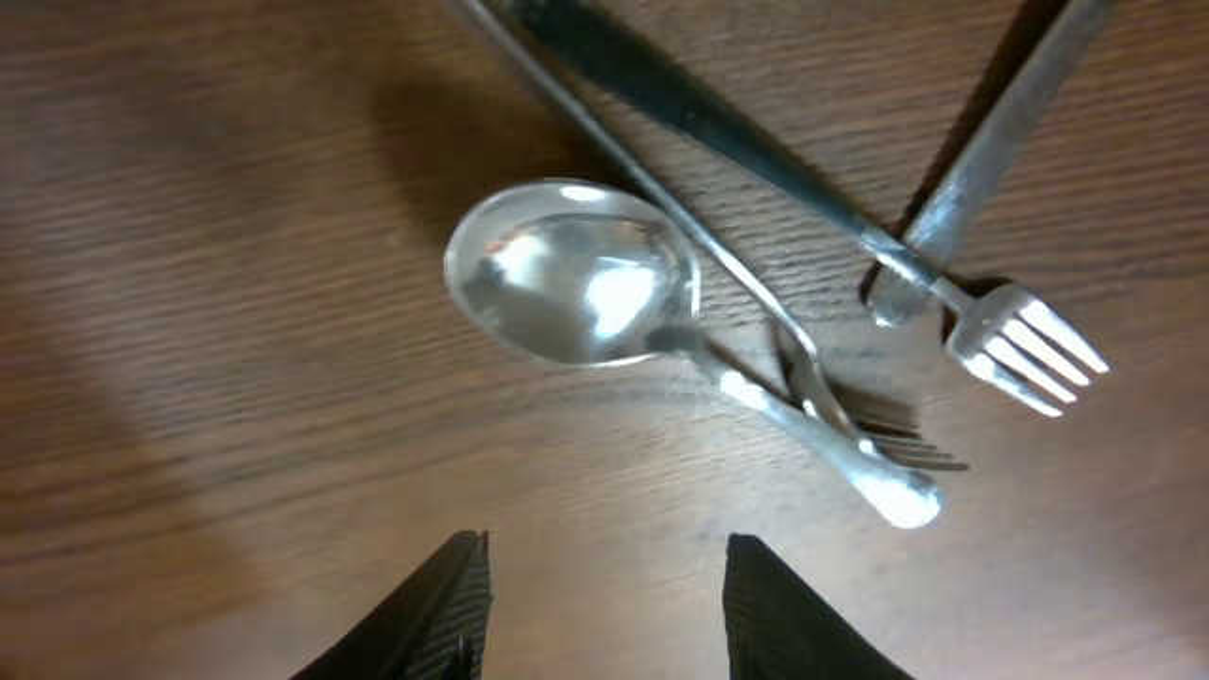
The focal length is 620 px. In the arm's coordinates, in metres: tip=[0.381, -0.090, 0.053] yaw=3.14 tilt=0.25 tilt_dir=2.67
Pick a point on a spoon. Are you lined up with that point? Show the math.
Spoon: at (535, 248)
Going straight down, the gripper lands at: (542, 354)
Error right in the picture ≈ -0.001 m
Error up in the picture ≈ 0.031 m
Picture right, in the arm's axes = (cos(yaw), sin(yaw)) = (cos(3.14), sin(3.14)) = (-1.000, 0.002)
Picture up, in the arm's axes = (-sin(yaw), cos(yaw)) = (-0.002, -1.000)
Move = error right * picture right + error up * picture up = -0.001 * (-1.000, 0.002) + 0.031 * (-0.002, -1.000) = (0.001, -0.031) m
Target = tip + move = (0.381, -0.090) + (0.001, -0.031) = (0.382, -0.121) m
Distance to move = sqrt(0.001^2 + (-0.031)^2) = 0.031 m
Lined up (within 0.02 m)? 0.031 >= 0.02, so no
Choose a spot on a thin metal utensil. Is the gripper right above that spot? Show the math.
Thin metal utensil: at (941, 225)
Going straight down, the gripper lands at: (542, 354)
Error right in the picture ≈ 0.098 m
Error up in the picture ≈ 0.026 m
Picture right, in the arm's axes = (cos(yaw), sin(yaw)) = (cos(3.14), sin(3.14)) = (-1.000, 0.002)
Picture up, in the arm's axes = (-sin(yaw), cos(yaw)) = (-0.002, -1.000)
Move = error right * picture right + error up * picture up = 0.098 * (-1.000, 0.002) + 0.026 * (-0.002, -1.000) = (-0.098, -0.026) m
Target = tip + move = (0.381, -0.090) + (-0.098, -0.026) = (0.283, -0.116) m
Distance to move = sqrt((-0.098)^2 + (-0.026)^2) = 0.101 m
Lined up (within 0.02 m)? 0.101 >= 0.02, so no
